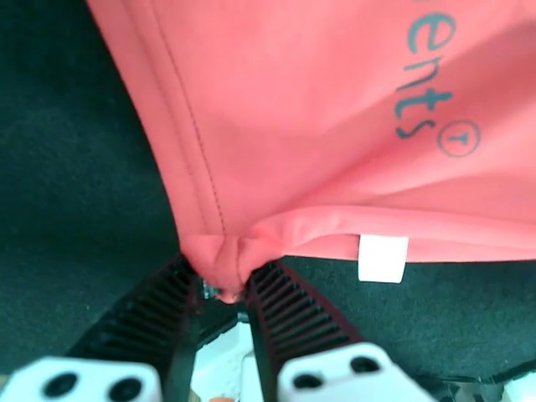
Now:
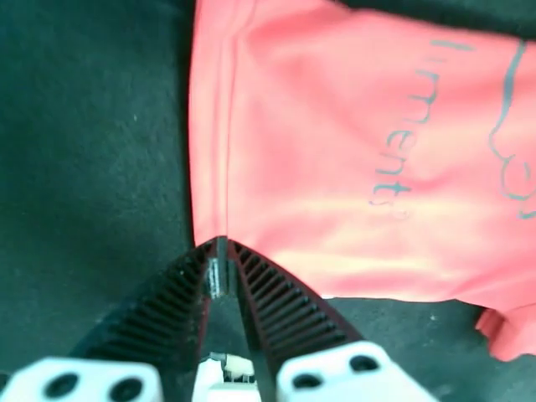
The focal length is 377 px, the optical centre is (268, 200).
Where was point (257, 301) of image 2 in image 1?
on the gripper
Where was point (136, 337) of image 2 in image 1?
on the gripper
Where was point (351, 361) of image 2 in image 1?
on the gripper
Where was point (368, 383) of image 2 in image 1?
on the gripper
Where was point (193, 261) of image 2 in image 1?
on the gripper
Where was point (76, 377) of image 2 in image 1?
on the gripper
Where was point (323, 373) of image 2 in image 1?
on the gripper
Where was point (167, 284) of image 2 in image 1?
on the gripper
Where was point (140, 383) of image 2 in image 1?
on the gripper
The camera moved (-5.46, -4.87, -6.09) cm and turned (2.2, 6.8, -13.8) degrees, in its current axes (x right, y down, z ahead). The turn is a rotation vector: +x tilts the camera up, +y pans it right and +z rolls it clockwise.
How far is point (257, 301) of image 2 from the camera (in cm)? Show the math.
Match in image 1: it moves with the camera, so can't triangulate
Depth ≈ 9.4 cm
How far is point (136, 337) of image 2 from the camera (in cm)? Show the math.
Match in image 1: it moves with the camera, so can't triangulate
Depth ≈ 8.2 cm
